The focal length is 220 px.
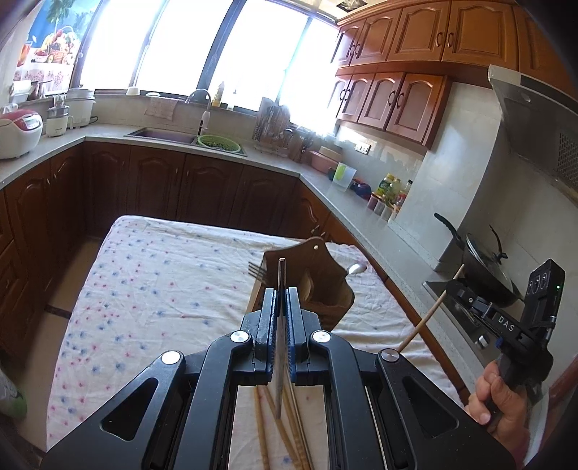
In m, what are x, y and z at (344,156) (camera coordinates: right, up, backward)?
(0.597, 0.730, -1.868)

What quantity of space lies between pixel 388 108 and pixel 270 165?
80.4 cm

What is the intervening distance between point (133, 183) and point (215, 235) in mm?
962

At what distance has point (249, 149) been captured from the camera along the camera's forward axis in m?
1.549

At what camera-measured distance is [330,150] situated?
1.695m

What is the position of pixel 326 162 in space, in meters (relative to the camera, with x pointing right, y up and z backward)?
(0.376, 0.584, -1.647)

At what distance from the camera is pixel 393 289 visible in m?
0.627

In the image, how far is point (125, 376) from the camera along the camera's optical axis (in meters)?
0.207

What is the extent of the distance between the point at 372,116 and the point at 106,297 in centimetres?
151.5

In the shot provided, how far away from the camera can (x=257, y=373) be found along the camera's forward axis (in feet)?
0.208

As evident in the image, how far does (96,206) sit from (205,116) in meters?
0.987

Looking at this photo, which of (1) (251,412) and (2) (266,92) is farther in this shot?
(2) (266,92)

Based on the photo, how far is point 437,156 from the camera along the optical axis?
2.595 feet

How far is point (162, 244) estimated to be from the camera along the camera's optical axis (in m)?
0.472

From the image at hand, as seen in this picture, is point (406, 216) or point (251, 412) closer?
point (251, 412)

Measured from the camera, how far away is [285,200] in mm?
1461

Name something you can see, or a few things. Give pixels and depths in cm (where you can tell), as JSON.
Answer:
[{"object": "rice cooker", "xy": [18, 131]}, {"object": "grey counter", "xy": [361, 213]}, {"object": "fork", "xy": [257, 270]}, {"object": "wok", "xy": [483, 271]}, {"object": "spoon", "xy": [355, 268], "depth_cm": 35.3}, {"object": "sink", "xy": [162, 136]}]

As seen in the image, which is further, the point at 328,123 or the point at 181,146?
the point at 328,123
